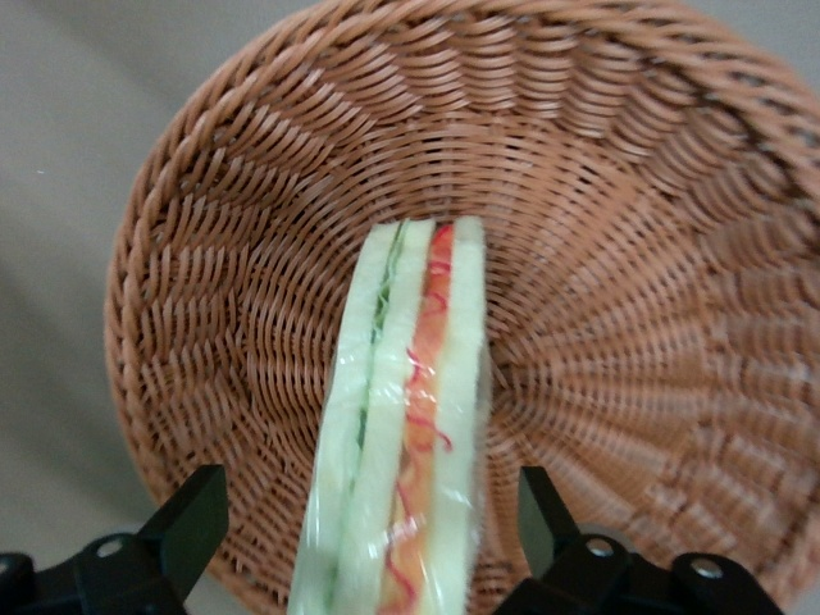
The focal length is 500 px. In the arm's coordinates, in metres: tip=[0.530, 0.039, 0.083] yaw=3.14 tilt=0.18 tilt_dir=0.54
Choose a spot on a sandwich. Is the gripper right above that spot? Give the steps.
Sandwich: at (404, 447)
Where the gripper would land: (376, 473)
Offset right in the image: about 0.011 m
Offset up in the image: about 0.014 m
Image right, in the arm's axes = (cos(yaw), sin(yaw)) = (cos(3.14), sin(3.14)) = (-1.000, 0.002)
Image up, in the arm's axes = (-sin(yaw), cos(yaw)) = (-0.002, -1.000)
Move = offset right * image right + offset up * image up = 0.011 * (-1.000, 0.002) + 0.014 * (-0.002, -1.000) = (-0.011, -0.014) m
Target = tip + move = (0.530, 0.039) + (-0.011, -0.014) = (0.519, 0.025) m
Length of the move = sqrt((-0.011)^2 + (-0.014)^2) = 0.018 m
Lined up (within 0.02 m)? 0.018 < 0.02, so yes
